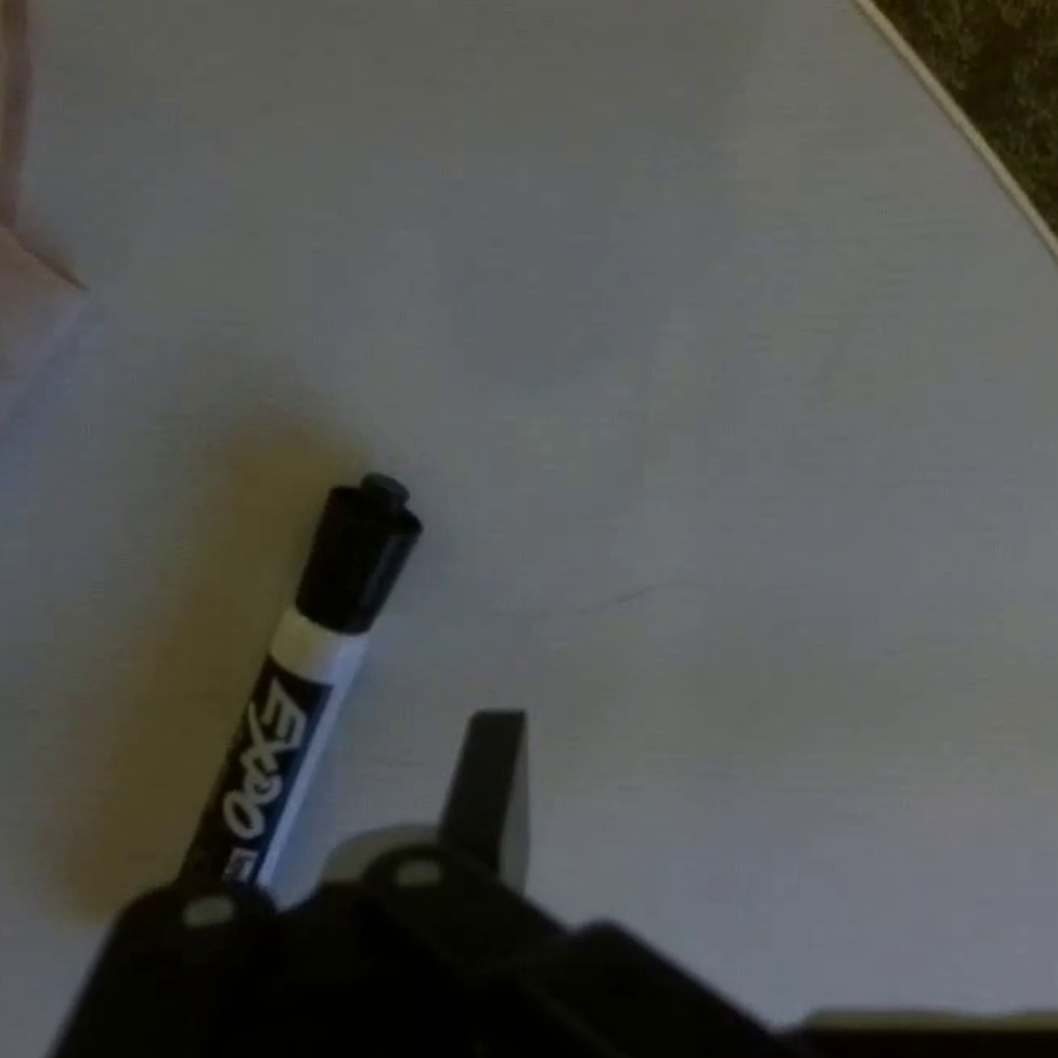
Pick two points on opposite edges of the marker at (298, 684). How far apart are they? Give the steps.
Real size ~ 1.7 cm
Edge pixels: (260, 669), (341, 701)
Size in the image = sqrt((341 - 260)**2 + (701 - 669)**2) = 87 px
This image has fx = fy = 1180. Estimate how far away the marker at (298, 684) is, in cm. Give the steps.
Distance from the camera = focal length * real size / size in the image = 1180 * 1.7 / 87 = 23.1 cm
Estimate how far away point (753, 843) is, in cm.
27.7
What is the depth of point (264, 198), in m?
0.209
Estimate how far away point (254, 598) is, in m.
0.239
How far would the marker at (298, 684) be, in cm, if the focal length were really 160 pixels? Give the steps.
Distance from the camera = focal length * real size / size in the image = 160 * 1.7 / 87 = 3.1 cm
